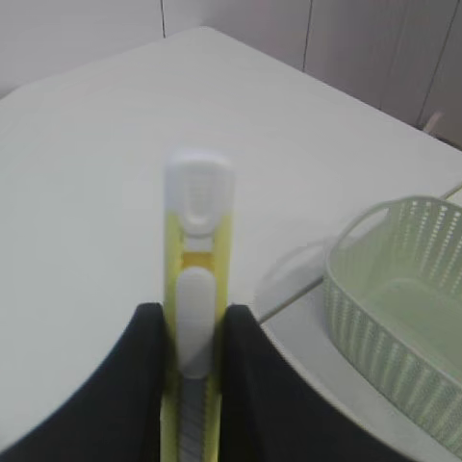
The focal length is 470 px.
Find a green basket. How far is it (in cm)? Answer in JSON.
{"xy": [409, 269], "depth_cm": 46.1}
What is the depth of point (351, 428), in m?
0.069
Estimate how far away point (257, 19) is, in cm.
104.0
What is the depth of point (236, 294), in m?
0.468
